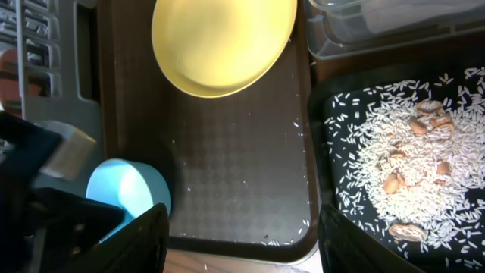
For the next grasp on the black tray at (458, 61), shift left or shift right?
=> Measured against the claw, the black tray at (458, 61) lies right.
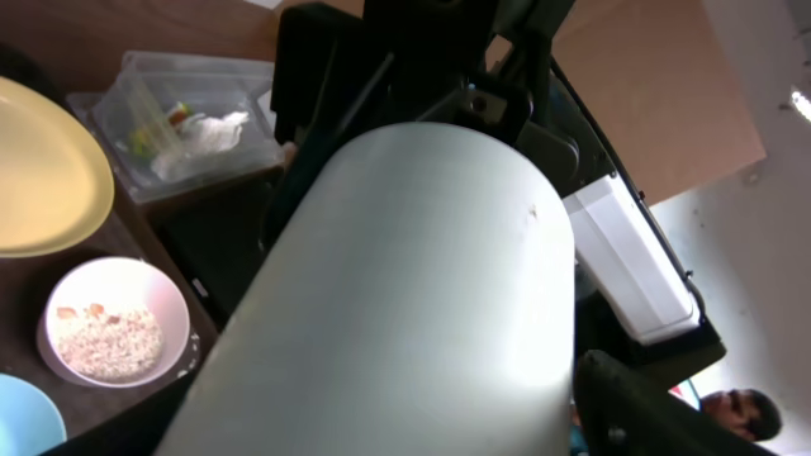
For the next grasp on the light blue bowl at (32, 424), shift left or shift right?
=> Measured against the claw, the light blue bowl at (32, 424) lies left.
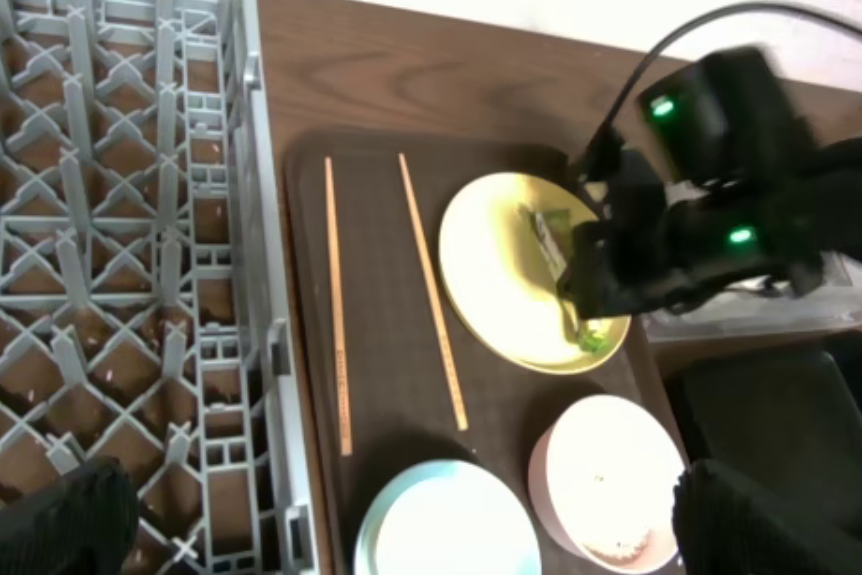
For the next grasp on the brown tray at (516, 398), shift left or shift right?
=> Measured against the claw, the brown tray at (516, 398) lies right.
